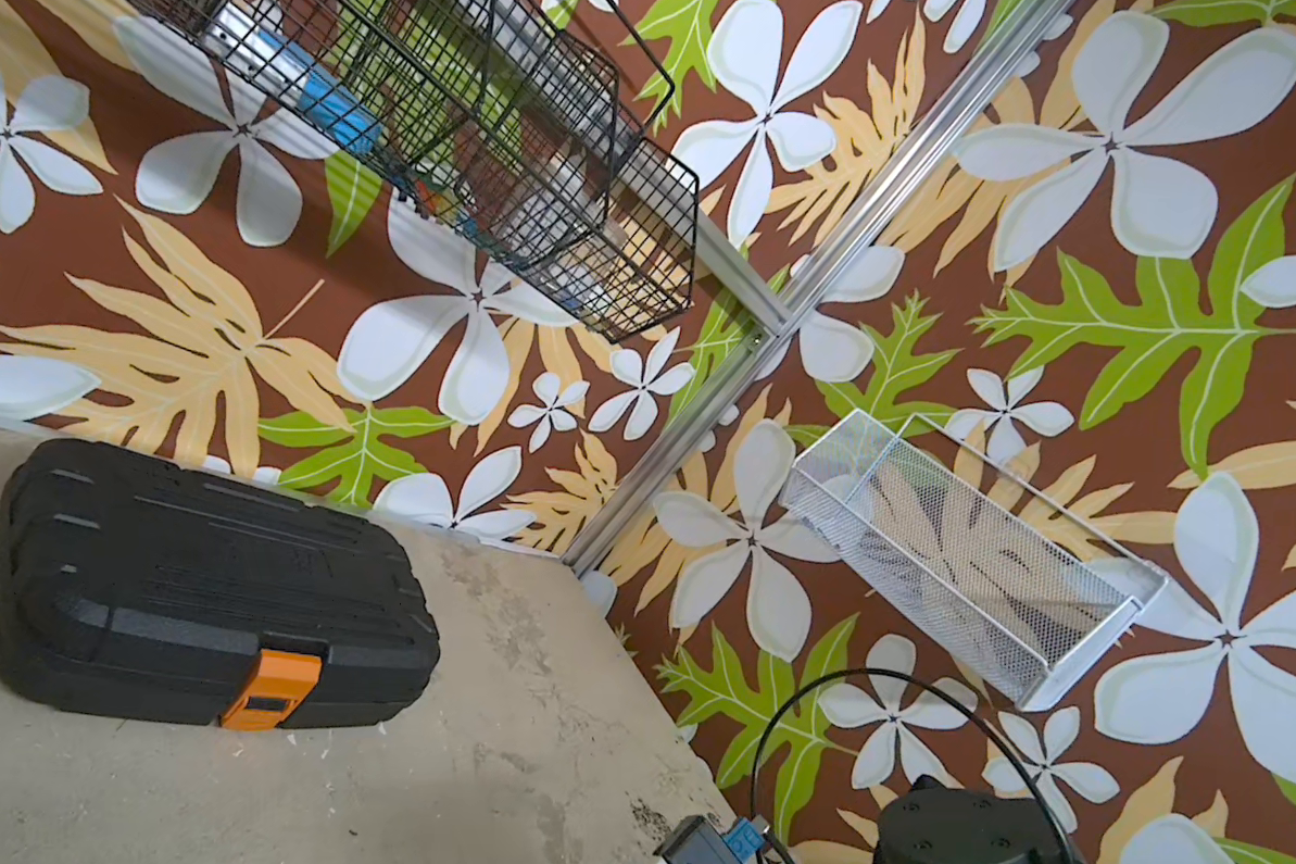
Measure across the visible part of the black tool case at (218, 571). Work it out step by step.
Physical size ≈ 13.7 cm
Edge pixels: (198, 724), (230, 480)
Apparent size = √((230 - 198)² + (724 - 480)²) = 246 px
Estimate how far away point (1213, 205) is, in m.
0.63
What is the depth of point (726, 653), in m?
0.84
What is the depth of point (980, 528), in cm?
69.8
